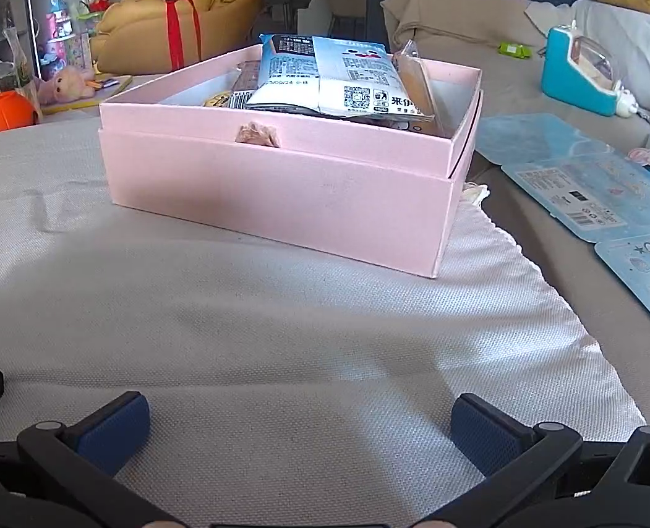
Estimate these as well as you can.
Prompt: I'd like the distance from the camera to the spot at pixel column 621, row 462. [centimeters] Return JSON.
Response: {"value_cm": 6.8}

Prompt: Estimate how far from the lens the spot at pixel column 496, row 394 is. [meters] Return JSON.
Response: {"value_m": 0.154}

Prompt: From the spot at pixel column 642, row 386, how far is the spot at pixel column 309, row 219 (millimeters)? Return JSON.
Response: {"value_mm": 257}

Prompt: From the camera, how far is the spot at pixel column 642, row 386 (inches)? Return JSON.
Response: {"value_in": 10.2}

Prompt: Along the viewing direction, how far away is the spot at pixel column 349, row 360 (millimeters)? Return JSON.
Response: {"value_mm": 168}

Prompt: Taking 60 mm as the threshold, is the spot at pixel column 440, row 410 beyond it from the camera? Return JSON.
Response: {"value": true}

